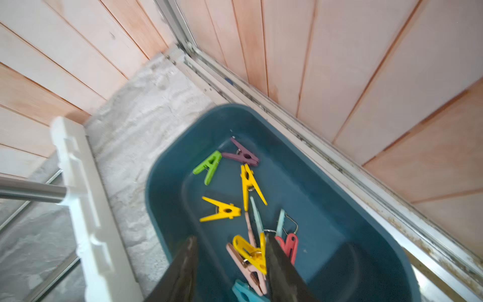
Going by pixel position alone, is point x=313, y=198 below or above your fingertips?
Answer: Above
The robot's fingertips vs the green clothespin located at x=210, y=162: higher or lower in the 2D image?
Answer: Lower
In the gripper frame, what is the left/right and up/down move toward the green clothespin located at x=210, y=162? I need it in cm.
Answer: 3.4 cm to the left, 4.3 cm down
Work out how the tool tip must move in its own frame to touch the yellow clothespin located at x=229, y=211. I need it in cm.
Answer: 0.5 cm to the left, 8.2 cm down, 10.4 cm forward
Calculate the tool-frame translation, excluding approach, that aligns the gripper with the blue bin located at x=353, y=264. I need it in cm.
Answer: 12.6 cm to the right, 9.1 cm down
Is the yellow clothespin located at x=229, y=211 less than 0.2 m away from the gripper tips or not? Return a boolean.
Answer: True
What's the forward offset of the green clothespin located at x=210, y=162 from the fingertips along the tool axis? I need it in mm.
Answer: About 157 mm
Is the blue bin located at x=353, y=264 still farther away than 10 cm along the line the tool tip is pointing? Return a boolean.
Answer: False
